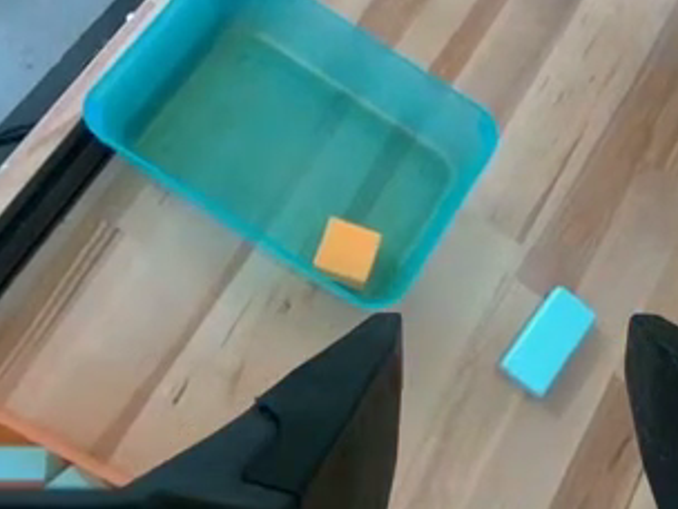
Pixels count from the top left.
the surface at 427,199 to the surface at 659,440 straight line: 36 centimetres.
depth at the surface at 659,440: 9 centimetres.
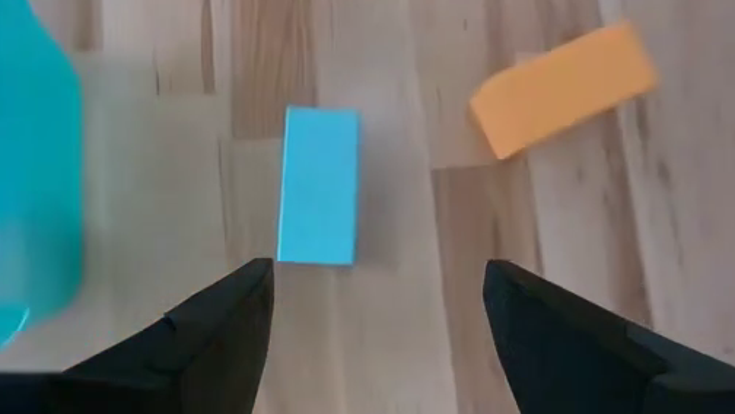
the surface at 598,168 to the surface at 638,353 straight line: 16 centimetres.
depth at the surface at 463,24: 21 centimetres.
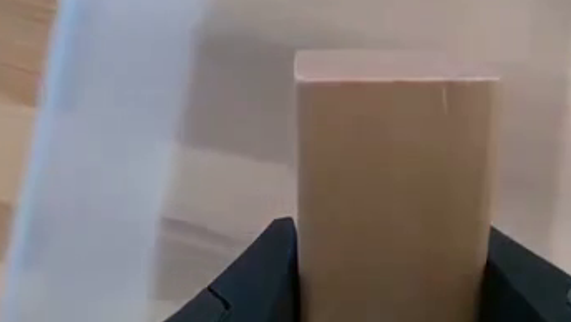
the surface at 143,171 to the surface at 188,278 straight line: 3 centimetres.
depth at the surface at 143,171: 16 centimetres.
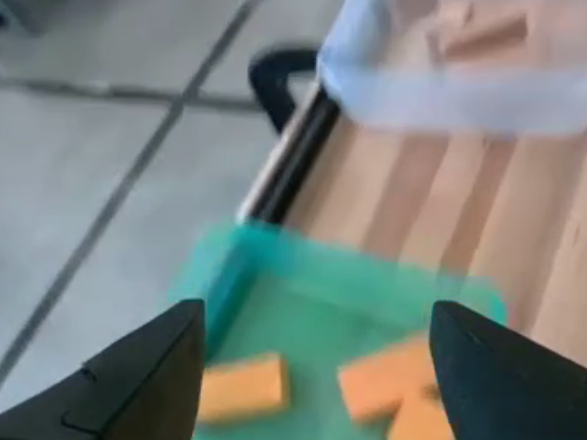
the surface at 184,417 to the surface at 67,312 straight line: 194 centimetres.
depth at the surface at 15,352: 184 centimetres.
